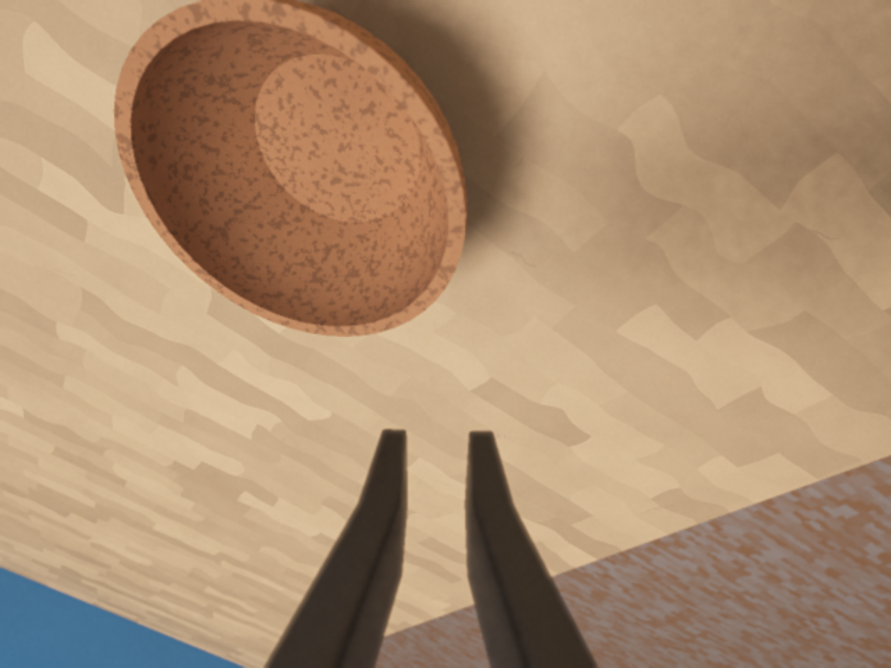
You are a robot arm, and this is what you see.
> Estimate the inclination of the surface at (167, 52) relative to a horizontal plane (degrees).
approx. 80°
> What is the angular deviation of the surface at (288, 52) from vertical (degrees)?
approx. 38°
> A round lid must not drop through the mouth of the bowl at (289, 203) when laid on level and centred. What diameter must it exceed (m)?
approx. 0.086 metres
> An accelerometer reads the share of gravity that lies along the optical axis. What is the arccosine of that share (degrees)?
approx. 44°
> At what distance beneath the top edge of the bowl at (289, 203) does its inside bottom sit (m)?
approx. 0.035 metres
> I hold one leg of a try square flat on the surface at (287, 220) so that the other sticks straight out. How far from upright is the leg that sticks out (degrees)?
approx. 55°
